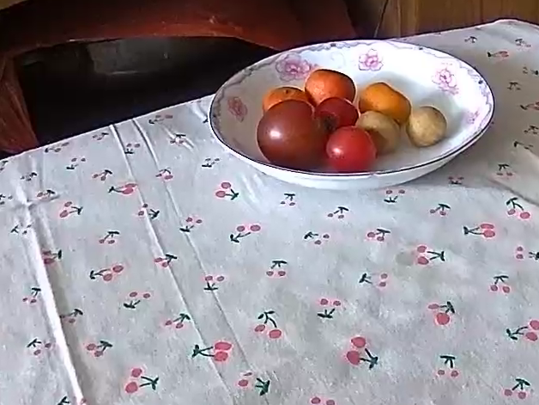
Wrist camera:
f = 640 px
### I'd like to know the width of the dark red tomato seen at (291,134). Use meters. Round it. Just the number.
0.04

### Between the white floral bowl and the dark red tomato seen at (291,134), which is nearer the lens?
dark red tomato

